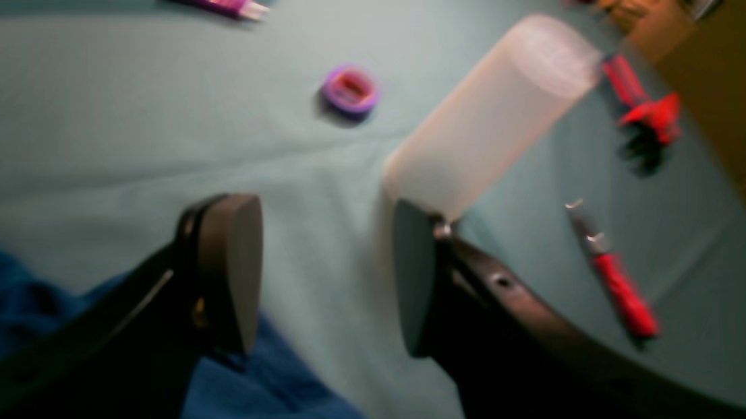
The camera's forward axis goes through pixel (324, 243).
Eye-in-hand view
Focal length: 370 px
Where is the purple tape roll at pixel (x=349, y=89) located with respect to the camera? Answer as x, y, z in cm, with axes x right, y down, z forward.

2.2, -13.9, 33.5

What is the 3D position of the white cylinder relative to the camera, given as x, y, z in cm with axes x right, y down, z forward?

12.5, -10.0, 22.1

